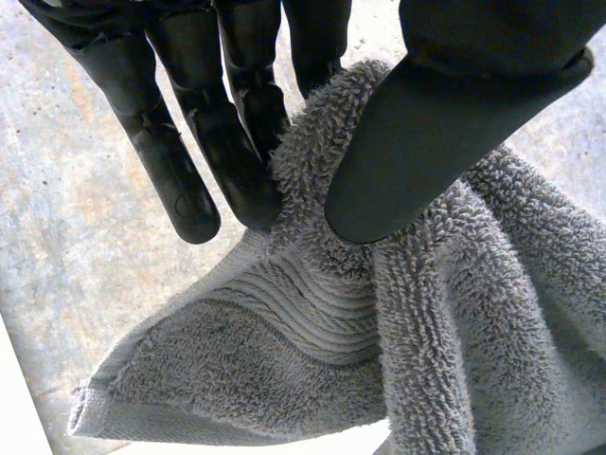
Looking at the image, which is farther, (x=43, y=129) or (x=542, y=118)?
(x=542, y=118)

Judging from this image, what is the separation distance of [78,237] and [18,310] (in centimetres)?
15.0

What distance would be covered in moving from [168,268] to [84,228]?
0.154m

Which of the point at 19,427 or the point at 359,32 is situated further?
the point at 359,32

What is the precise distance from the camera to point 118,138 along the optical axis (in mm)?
648

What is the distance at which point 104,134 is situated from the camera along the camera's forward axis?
2.111 ft

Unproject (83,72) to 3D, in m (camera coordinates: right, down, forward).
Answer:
(-0.383, -0.275, 0.641)

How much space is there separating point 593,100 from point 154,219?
3.293ft

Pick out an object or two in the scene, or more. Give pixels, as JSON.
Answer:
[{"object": "towel", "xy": [284, 379]}]

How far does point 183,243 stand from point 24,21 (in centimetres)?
45.5

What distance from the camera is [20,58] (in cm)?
62.0

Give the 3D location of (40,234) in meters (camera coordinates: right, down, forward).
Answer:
(-0.443, 0.007, 0.619)

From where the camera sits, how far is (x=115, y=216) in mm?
643

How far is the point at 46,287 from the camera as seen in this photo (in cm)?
61.8

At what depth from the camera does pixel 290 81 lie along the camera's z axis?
0.718 m

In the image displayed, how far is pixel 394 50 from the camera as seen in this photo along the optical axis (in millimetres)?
766

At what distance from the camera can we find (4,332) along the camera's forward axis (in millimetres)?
595
